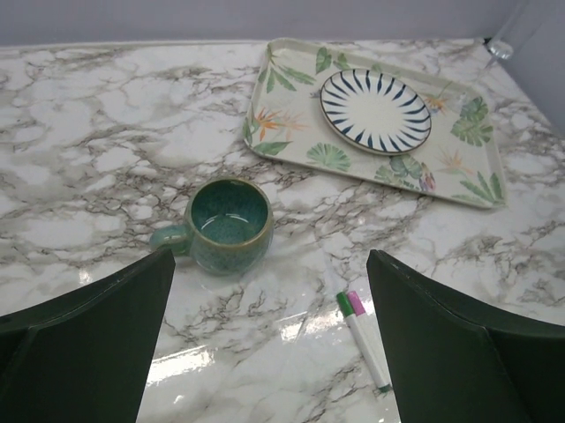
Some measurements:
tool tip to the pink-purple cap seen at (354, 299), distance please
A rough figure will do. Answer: 31 cm
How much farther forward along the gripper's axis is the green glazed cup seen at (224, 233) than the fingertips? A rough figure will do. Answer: 19 cm
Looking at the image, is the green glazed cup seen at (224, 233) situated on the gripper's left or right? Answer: Left
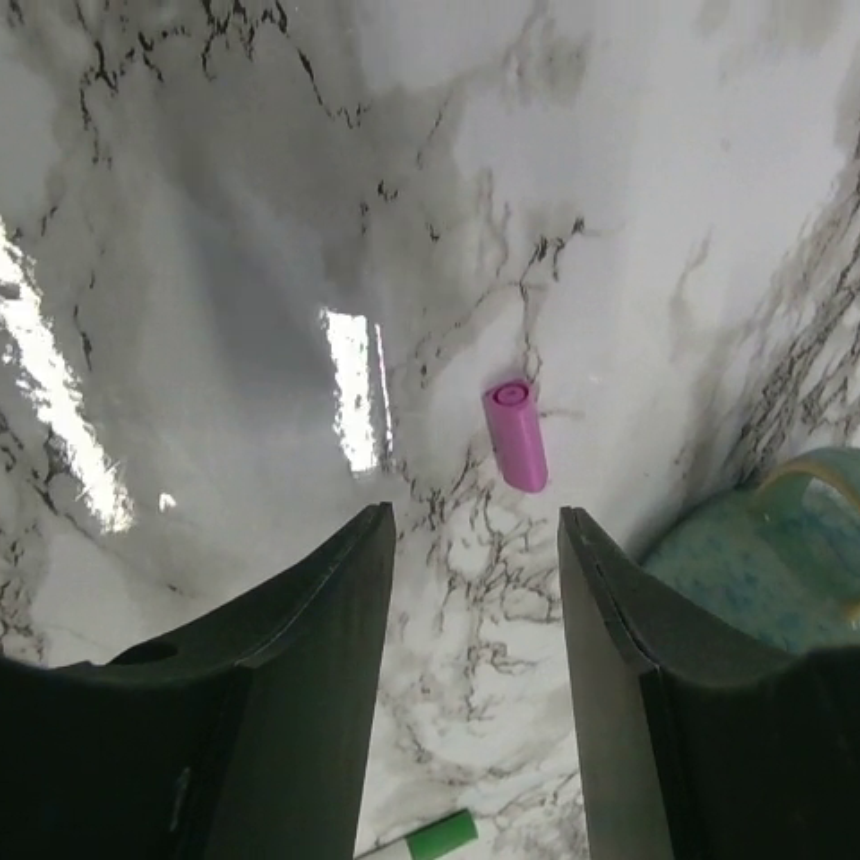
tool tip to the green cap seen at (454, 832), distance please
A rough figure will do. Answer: 22 cm
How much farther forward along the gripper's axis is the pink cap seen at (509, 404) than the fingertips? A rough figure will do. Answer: 4 cm
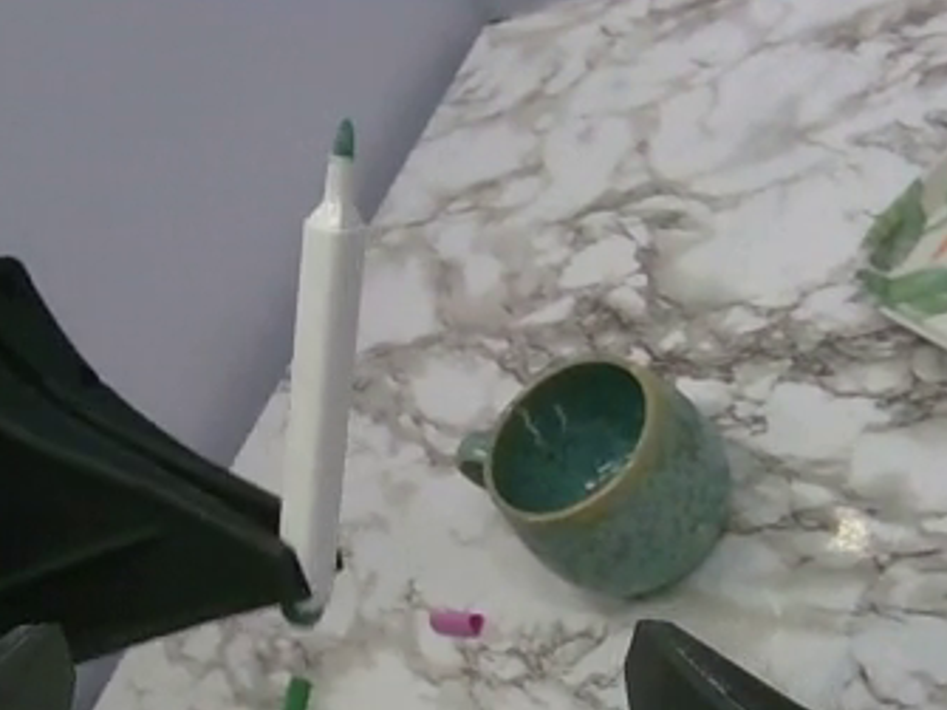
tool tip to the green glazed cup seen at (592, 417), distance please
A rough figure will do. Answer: 43 cm
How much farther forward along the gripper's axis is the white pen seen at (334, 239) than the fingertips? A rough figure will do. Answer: 9 cm
